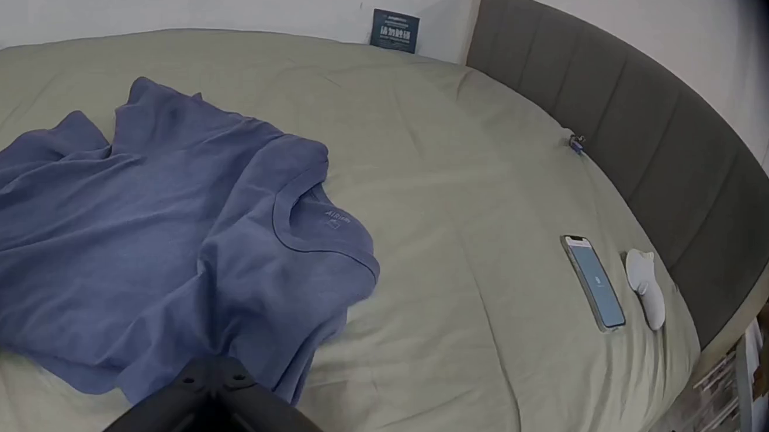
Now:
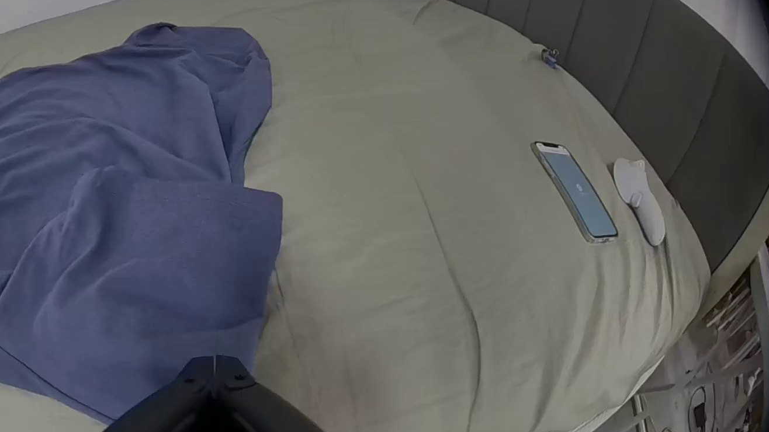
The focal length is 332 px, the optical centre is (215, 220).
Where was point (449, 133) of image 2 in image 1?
[498, 228]
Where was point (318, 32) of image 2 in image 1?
[373, 103]
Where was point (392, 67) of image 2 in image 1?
[445, 151]
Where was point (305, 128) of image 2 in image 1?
[379, 216]
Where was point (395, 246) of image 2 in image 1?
[461, 342]
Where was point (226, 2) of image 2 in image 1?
[276, 53]
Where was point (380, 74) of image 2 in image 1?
[436, 159]
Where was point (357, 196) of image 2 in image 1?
[430, 293]
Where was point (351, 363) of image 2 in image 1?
out of view
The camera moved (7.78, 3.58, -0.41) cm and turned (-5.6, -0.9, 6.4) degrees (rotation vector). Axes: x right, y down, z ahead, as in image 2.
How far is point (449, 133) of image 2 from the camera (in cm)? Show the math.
In image 1: (498, 228)
Lens distortion: too large to triangulate
Depth ≈ 28.1 cm
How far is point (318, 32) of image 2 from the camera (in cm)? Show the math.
In image 1: (373, 103)
Lens distortion: too large to triangulate
Depth ≈ 47.0 cm
